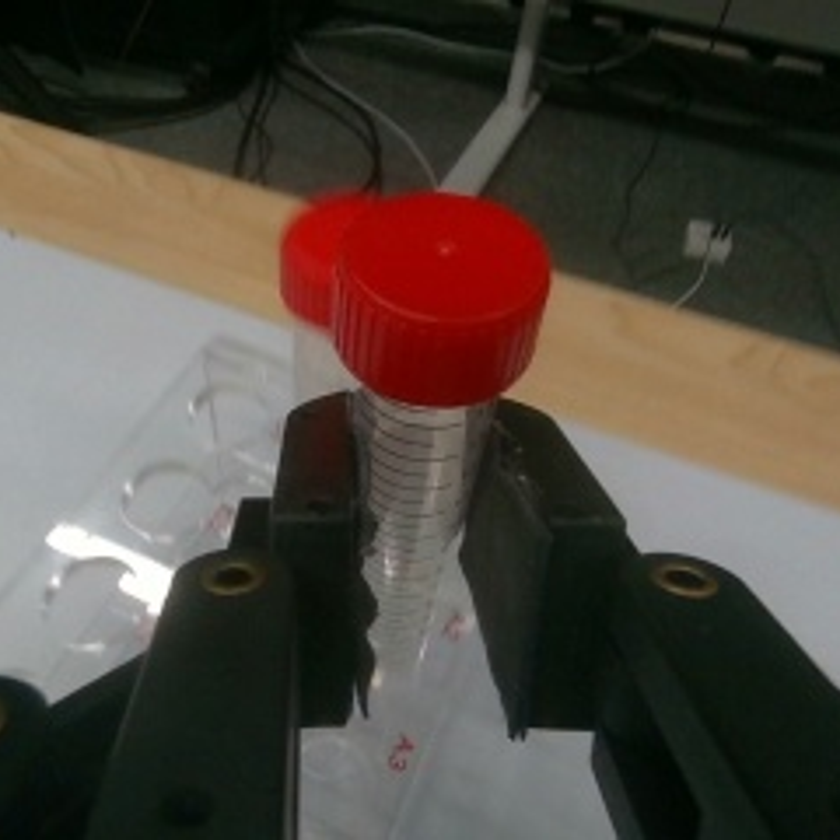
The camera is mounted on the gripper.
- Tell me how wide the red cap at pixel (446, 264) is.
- Around 1.8 cm across.
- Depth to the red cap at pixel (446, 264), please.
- The red cap at pixel (446, 264) sits about 6.6 cm away.
